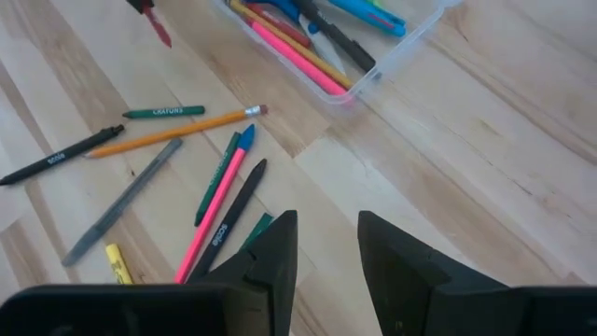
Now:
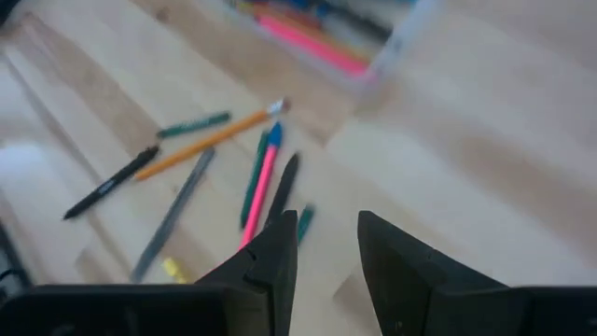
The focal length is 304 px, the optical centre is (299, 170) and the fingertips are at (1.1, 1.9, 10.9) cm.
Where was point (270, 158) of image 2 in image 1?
[237, 159]
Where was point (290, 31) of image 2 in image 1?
[279, 41]
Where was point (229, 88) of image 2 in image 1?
[210, 83]
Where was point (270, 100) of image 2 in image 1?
[249, 103]
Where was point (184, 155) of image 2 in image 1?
[149, 140]
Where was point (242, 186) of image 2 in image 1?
[206, 181]
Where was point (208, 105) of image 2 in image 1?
[184, 96]
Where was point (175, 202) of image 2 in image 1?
[132, 185]
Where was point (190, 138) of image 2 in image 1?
[159, 125]
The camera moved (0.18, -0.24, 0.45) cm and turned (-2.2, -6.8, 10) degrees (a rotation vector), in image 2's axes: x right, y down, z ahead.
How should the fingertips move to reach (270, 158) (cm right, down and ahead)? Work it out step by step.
Same point in image 1: (237, 159)
Lens distortion: small
Without the rotation = (237, 159) rotated by (2.2, 6.8, -10) degrees = (272, 155)
Shift in y = 155 − 158 = -3 px, too small to triangulate
Estimated depth ≈ 26.4 cm
Right of the camera = (x − centre x) × depth ÷ focal length = (270 − 299) × 26.4 ÷ 304 = -2.5 cm
Down from the camera = (y − centre y) × depth ÷ focal length = (158 − 170) × 26.4 ÷ 304 = -1.0 cm
From the fingertips = (right, down, depth) − fingertips = (-2.5, -1.0, 26.4) − (1.1, 1.9, 10.9) = (-3.6, -2.9, 15.5) cm
Between the fingers? no
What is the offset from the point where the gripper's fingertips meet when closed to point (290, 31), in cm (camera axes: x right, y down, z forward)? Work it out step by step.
Same point in image 1: (279, 41)
Lens distortion: small
Without the rotation = (279, 41) rotated by (2.2, 6.8, -10) degrees = (292, 30)
Shift in x = 292 − 290 = 2 px, too small to triangulate
Estimated depth ≈ 27.7 cm
Right of the camera = (x − centre x) × depth ÷ focal length = (290 − 299) × 27.7 ÷ 304 = -0.8 cm
Down from the camera = (y − centre y) × depth ÷ focal length = (31 − 170) × 27.7 ÷ 304 = -12.7 cm
From the fingertips = (right, down, depth) − fingertips = (-0.8, -12.7, 27.7) − (1.1, 1.9, 10.9) = (-1.9, -14.6, 16.8) cm
Between the fingers? no
